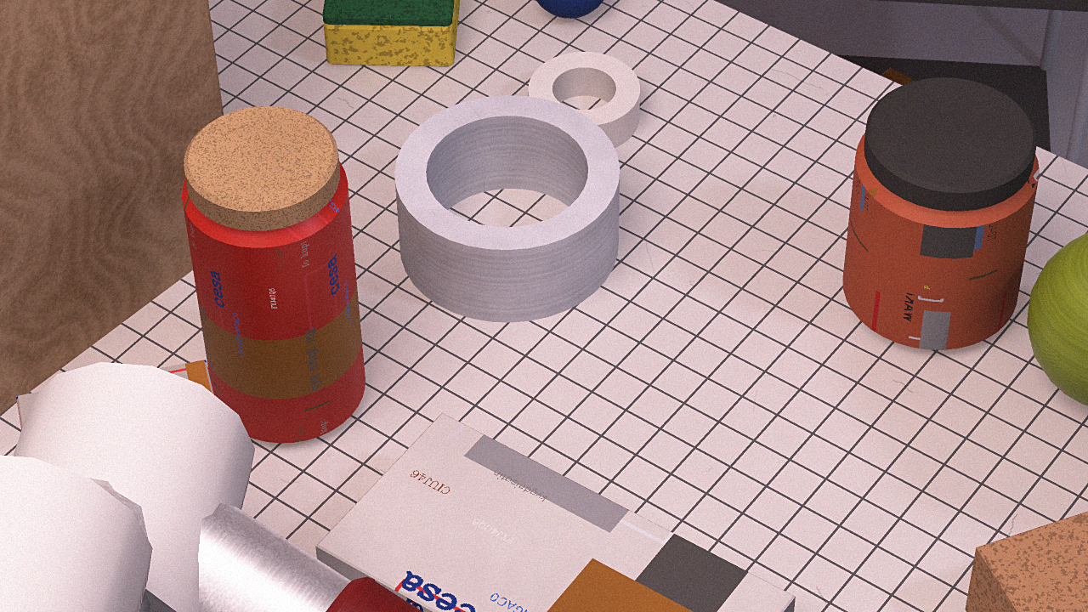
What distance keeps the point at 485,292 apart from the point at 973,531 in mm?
249

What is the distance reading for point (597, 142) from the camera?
1.23m

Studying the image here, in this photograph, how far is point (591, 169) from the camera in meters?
1.21

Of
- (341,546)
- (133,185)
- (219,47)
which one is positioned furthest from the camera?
(219,47)

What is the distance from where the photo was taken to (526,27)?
1.36 m

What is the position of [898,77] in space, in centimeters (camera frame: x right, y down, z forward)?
(32.5, -21.0, 238.2)

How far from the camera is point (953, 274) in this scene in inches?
45.36

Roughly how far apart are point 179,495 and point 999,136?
19.58 inches

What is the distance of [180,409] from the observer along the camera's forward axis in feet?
2.60

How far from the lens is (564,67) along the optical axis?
1.31 meters

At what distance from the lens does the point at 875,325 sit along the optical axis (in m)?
1.19

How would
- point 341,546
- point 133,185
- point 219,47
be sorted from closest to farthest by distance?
point 341,546
point 133,185
point 219,47

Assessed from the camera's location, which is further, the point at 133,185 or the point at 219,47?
the point at 219,47

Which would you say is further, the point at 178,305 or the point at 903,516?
the point at 178,305

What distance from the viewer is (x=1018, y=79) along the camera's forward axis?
242.4 cm

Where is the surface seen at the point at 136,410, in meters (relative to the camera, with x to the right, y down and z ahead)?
(-0.124, 0.032, 0.787)

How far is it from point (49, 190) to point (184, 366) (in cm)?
15.5

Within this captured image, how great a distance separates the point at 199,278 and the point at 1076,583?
15.19 inches

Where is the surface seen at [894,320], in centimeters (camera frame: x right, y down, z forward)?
(16.0, 0.7, 118.2)

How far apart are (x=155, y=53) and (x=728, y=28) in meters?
0.35

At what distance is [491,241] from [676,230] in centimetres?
11.4

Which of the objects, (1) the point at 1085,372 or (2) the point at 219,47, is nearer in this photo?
(1) the point at 1085,372

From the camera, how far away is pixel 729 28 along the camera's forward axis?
1.36 meters
